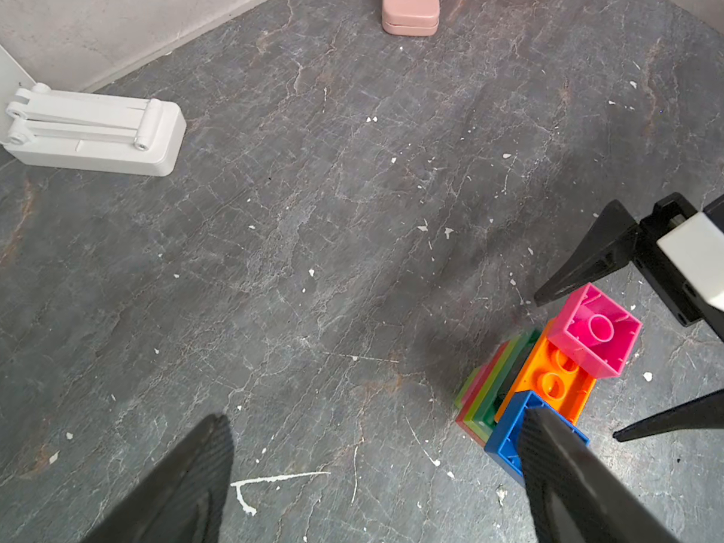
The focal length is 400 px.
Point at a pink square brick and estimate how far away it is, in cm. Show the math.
Location: (595, 330)
Edge pixels: (574, 361), (618, 304)
Apparent size = sqrt((618 - 574)^2 + (361 - 304)^2) = 72 px
Actual size ≈ 3.7 cm
Distance from the camera = focal length * actual size / apparent size = 400 * 3.7 / 72 = 20.6 cm
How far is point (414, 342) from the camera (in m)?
0.34
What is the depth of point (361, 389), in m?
0.32
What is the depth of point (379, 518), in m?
0.28
